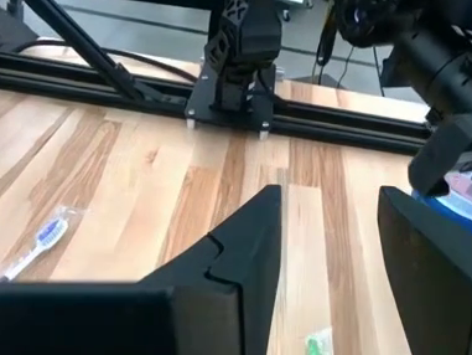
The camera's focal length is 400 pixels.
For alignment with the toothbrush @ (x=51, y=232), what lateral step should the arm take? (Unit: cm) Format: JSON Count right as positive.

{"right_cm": -24.1}

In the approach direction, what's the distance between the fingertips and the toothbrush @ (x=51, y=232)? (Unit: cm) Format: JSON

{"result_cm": 22.6}

